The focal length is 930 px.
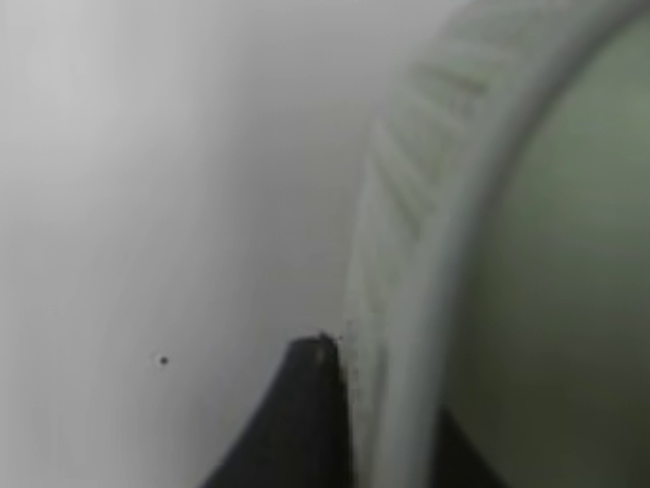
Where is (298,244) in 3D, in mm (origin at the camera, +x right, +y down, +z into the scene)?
(-6, 0, 222)

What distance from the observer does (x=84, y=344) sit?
8.85 inches

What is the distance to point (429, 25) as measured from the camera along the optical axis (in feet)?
0.70

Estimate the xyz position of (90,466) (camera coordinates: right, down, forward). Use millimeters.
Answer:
(-56, 53, 233)

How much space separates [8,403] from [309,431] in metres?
0.15

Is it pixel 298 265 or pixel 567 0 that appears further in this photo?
pixel 298 265

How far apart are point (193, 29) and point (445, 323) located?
86 mm

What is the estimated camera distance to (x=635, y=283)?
19.4cm

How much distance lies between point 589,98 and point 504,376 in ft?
0.20

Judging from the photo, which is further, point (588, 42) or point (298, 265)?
point (298, 265)

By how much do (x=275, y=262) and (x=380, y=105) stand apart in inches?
1.76

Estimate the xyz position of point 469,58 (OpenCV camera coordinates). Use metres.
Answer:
(0.032, -0.041, 0.203)

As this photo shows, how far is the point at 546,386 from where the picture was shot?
195mm

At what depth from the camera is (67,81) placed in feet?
0.69

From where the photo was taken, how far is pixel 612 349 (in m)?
0.20

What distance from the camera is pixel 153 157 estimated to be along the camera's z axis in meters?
0.22

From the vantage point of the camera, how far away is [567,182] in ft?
0.63

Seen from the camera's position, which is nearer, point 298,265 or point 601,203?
point 601,203

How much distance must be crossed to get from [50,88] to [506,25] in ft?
0.34

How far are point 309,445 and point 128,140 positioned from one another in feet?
0.45

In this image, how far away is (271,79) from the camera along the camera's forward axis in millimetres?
213
